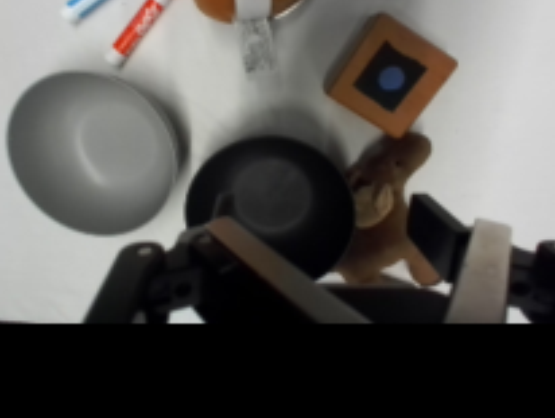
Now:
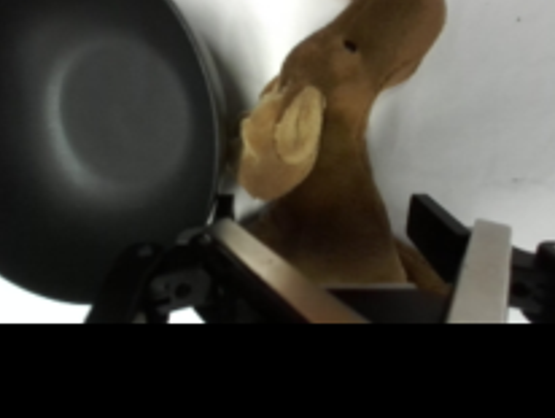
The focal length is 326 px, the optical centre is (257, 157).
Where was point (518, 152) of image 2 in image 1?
[454, 183]
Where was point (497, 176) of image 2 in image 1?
[447, 194]
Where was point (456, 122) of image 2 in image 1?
[428, 175]
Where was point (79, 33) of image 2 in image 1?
[244, 156]
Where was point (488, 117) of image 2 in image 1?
[440, 171]
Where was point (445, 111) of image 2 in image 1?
[423, 171]
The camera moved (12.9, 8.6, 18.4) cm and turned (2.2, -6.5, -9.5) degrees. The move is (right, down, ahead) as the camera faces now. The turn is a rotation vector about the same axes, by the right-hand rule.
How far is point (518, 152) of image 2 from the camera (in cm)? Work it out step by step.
Same point in image 1: (454, 183)
Lens distortion: small
Corrected for the turn = (454, 183) rotated by (-2.2, 6.5, 9.5) degrees = (501, 236)
Disparity in y = 236 − 152 = 84 px
Pixels from centre = 236 − 157 = 79 px
Depth = (focal length × move down − pixels from centre × move ahead) ÷ disparity = (326 × 8.6 − 79 × 18.4) ÷ 84 = (2803.6 − 1453.6) ÷ 84 = 1350 ÷ 84 = 16.1 cm
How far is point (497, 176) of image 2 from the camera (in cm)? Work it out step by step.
Same point in image 1: (447, 194)
Lens distortion: small
Corrected for the turn = (447, 194) rotated by (-2.2, 6.5, 9.5) degrees = (491, 247)
Disparity in y = 247 − 176 = 71 px
Pixels from centre = 247 − 157 = 90 px
Depth = (focal length × move down − pixels from centre × move ahead) ÷ disparity = (326 × 8.6 − 90 × 18.4) ÷ 71 = (2803.6 − 1656) ÷ 71 = 1147.6 ÷ 71 = 16.2 cm
